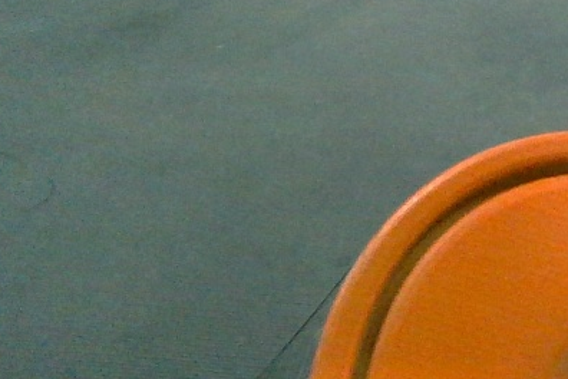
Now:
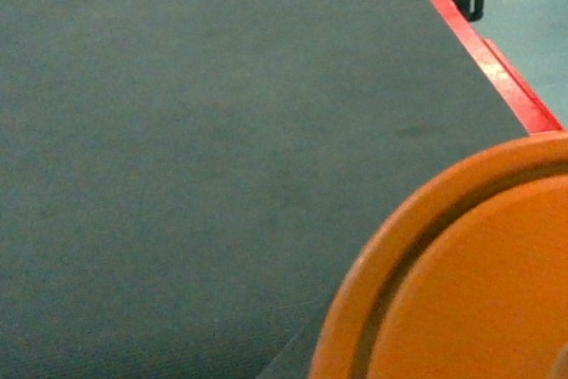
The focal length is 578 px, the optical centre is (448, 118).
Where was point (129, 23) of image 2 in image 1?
[403, 32]
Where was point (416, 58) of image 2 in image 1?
out of view
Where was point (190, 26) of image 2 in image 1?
[462, 45]
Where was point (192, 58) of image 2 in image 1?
[469, 85]
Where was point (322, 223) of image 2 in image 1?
out of view
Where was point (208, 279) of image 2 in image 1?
out of view
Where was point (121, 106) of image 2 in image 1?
[404, 135]
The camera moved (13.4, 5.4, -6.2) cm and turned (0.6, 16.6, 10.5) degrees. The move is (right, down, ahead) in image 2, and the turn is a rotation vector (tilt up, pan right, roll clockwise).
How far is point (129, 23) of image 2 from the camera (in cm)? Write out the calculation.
In image 1: (403, 32)
Lens distortion: small
Corrected for the turn = (403, 32) rotated by (-0.6, -16.6, -10.5) degrees = (211, 59)
Shift in x = 211 - 129 = 82 px
Pixels from centre = 211 - 448 = -237 px
Depth = (focal length * move right - pixels from centre * move ahead) / shift = (578 * 13.4 - (-237) * (-6.2)) / 82 = (7745.2 - 1469.4) / 82 = 6275.8 / 82 = 76.5 cm
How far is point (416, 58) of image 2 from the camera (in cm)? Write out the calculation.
In image 1: out of view, so can't triangulate
Depth ~ 68.3 cm
